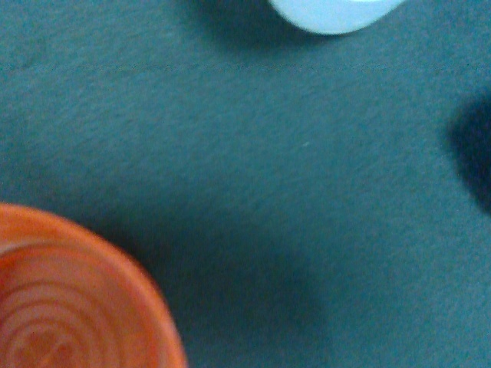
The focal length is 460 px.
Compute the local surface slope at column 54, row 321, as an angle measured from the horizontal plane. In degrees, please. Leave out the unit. 0
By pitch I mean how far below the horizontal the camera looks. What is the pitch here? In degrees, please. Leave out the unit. 89
